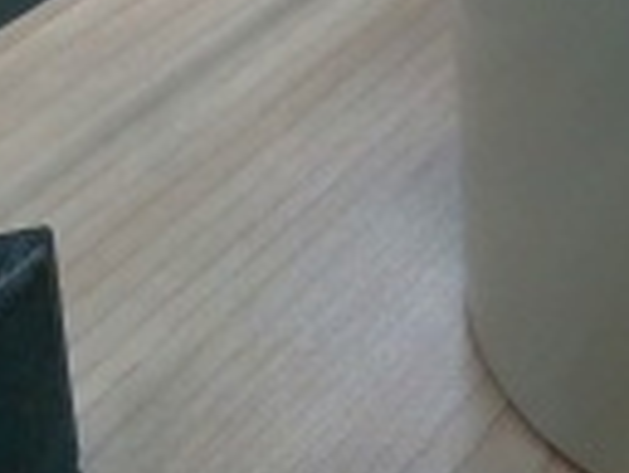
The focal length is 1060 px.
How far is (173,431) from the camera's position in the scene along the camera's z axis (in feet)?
0.470

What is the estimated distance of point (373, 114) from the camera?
179mm

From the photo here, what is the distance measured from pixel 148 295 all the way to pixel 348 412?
0.120 ft

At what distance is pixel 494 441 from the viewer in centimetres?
13.6

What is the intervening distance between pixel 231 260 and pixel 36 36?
6.8 cm

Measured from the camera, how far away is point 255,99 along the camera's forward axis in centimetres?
18.5

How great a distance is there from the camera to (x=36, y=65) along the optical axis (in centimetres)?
19.6

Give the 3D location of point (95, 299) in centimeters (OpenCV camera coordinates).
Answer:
(-3.1, 0.9, 16.0)

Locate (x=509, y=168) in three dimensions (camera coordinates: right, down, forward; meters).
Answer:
(0.021, -0.007, 0.111)

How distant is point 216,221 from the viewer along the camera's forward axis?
167mm

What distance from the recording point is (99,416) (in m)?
0.146

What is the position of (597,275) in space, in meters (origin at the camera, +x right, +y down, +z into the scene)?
(0.029, 0.004, 0.107)

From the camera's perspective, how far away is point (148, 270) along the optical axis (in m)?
0.162

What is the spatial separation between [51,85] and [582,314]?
11.5 cm

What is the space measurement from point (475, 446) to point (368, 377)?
0.018m

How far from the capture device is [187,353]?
15.1 cm
